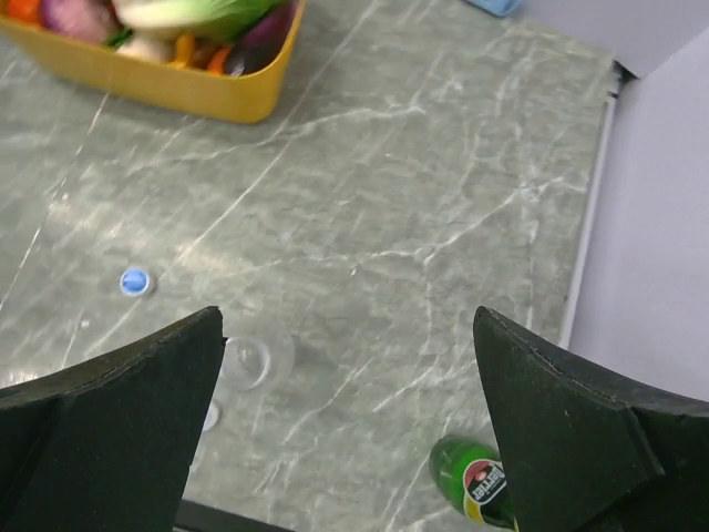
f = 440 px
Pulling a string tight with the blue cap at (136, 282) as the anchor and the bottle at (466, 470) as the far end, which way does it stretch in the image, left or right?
Right.
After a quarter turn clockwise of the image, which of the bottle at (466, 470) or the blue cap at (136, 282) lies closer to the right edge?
The blue cap.
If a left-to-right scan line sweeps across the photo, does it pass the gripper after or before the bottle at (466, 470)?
Before.
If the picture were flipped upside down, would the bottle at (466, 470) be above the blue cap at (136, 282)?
Yes.
